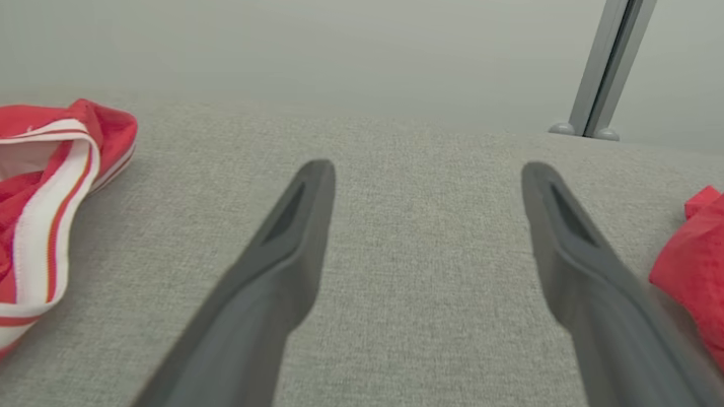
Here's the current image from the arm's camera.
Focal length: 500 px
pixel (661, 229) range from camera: 300 mm
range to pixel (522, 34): 639 mm
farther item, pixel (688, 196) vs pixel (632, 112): Pixel (632, 112)
